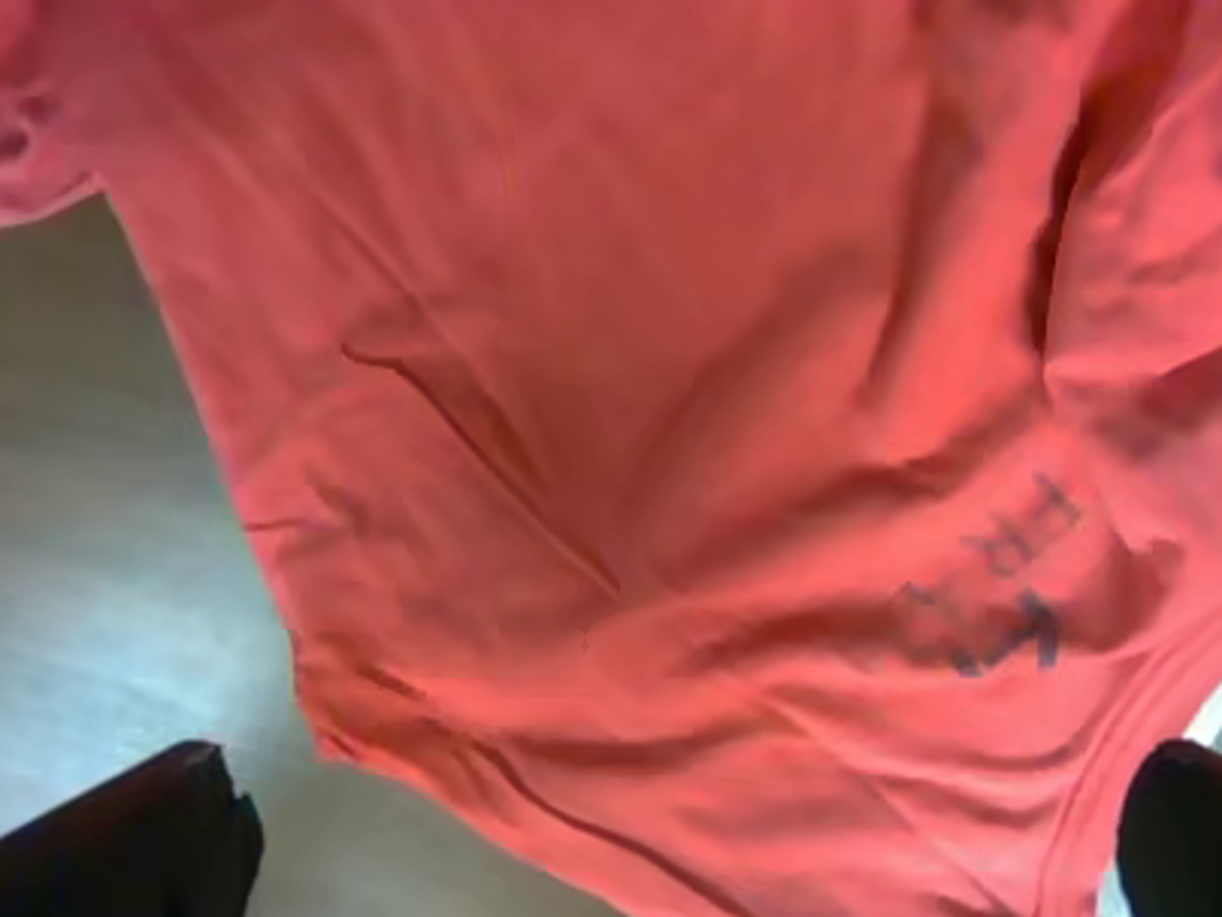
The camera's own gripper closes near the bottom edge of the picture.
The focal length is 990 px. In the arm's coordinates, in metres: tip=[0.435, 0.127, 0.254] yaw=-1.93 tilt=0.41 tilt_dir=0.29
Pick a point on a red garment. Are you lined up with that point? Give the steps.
Red garment: at (763, 331)
Going straight down, the gripper lands at: (874, 564)
Error right in the image ≈ -0.039 m
Error up in the image ≈ 0.081 m
Image right, in the arm's axes = (cos(yaw), sin(yaw)) = (cos(-1.93), sin(-1.93)) = (-0.352, -0.936)
Image up, in the arm's axes = (-sin(yaw), cos(yaw)) = (0.936, -0.352)
Move = error right × image right + error up × image up = -0.039 × (-0.352, -0.936) + 0.081 × (0.936, -0.352) = (0.090, 0.008) m
Goal = tip + move = (0.435, 0.127) + (0.090, 0.008) = (0.525, 0.135) m
Length of the move = √(0.090² + 0.008²) = 0.090 m
Lined up (within 0.02 m)? 0.090 ≥ 0.02, so no
